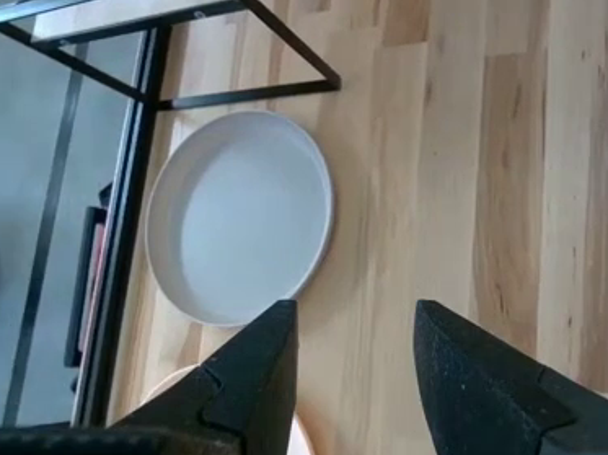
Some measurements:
Input: Report the distance the round white shallow plate at (240, 206) lies ahead of the fingertips along the gripper's heading. Answer in mm.
Output: approx. 347mm
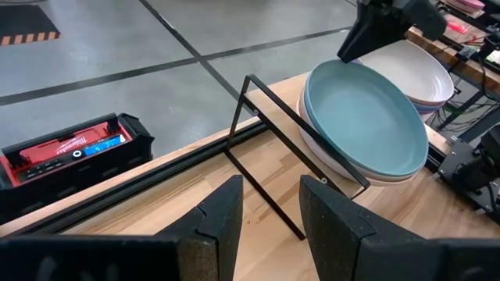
Input: Report the distance the teal plate at (363, 114) lies ahead of the fingertips along the gripper's heading. Answer in mm.
Output: approx. 258mm
